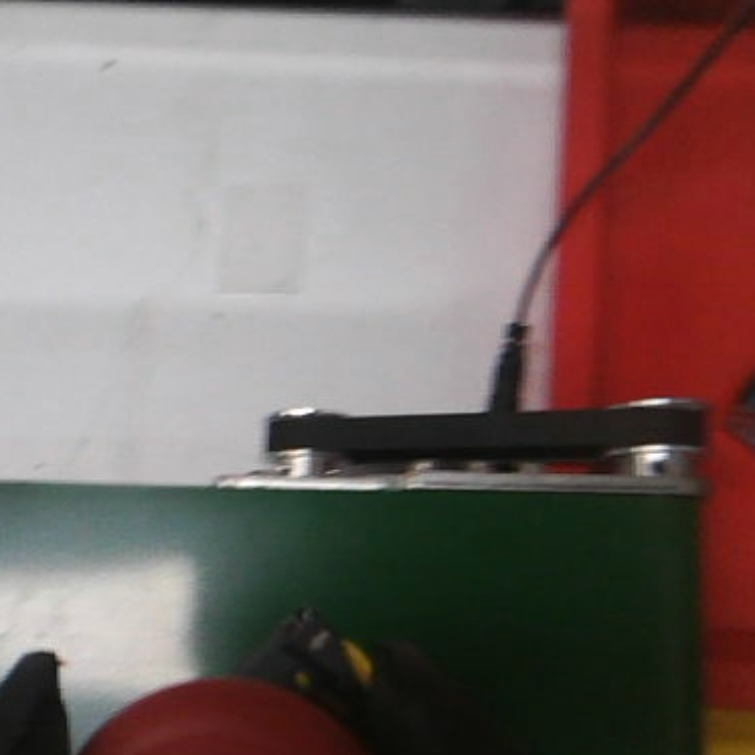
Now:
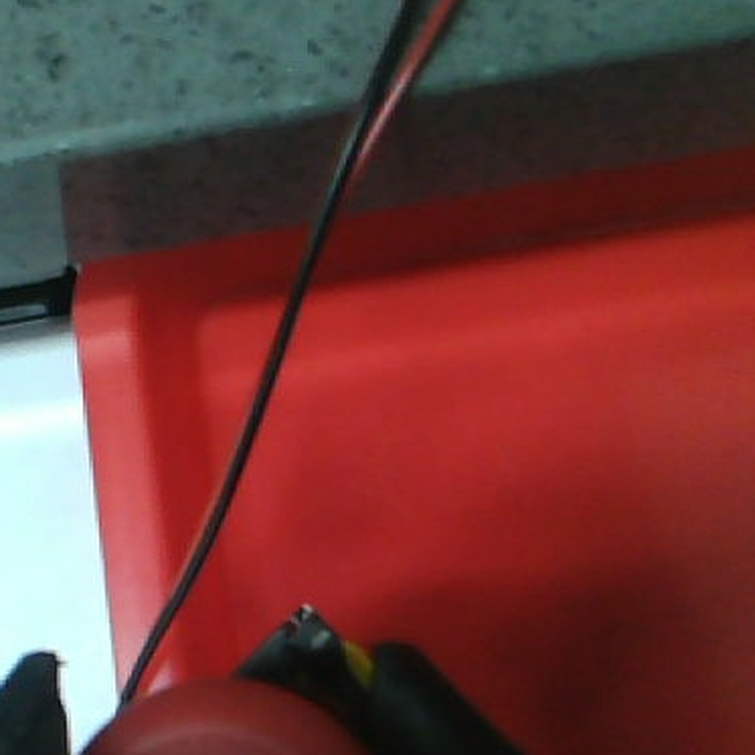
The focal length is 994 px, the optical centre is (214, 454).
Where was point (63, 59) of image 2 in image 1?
out of view
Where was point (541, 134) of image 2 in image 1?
out of view
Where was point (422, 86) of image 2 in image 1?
out of view
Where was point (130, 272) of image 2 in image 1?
out of view
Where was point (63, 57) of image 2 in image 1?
out of view
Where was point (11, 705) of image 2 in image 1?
on the gripper
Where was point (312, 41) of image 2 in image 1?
out of view
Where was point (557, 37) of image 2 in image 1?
out of view
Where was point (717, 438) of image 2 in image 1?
out of view
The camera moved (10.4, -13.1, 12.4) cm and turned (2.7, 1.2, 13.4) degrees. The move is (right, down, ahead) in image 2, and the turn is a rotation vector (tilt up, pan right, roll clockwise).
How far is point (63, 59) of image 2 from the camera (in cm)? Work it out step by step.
Same point in image 1: out of view, so can't triangulate
Depth by eye ≈ 15.6 cm
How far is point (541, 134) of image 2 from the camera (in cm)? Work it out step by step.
Same point in image 1: out of view, so can't triangulate
Depth by eye ≈ 16.9 cm
